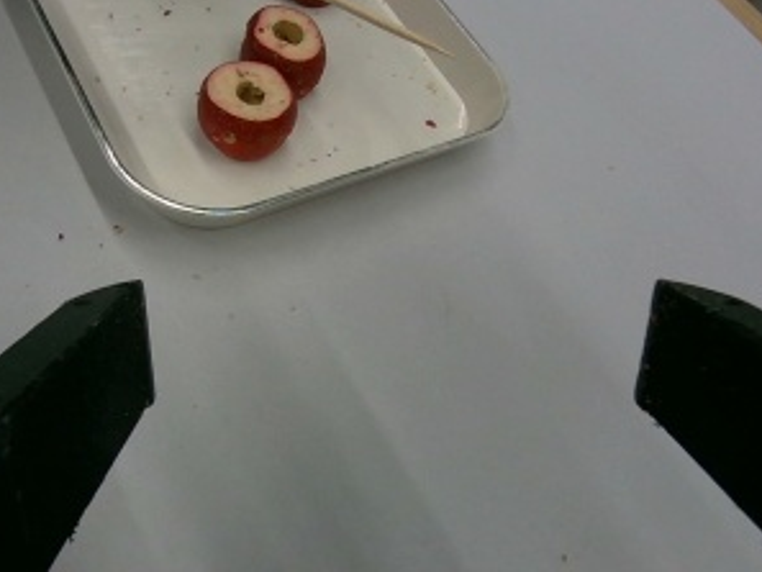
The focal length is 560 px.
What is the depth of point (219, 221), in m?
0.16
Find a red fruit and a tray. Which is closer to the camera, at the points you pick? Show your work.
Red fruit: at (247, 109), depth: about 16.8 cm
Tray: at (142, 14), depth: about 20.0 cm
Depths: 16.8 < 20.0
Closer: red fruit
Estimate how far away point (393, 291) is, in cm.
18.0
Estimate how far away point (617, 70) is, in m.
0.28
